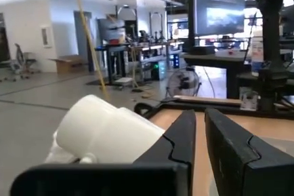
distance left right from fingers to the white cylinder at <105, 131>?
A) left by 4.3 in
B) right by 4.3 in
A
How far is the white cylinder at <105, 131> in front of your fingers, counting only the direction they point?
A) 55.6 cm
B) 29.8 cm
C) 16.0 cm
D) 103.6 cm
C
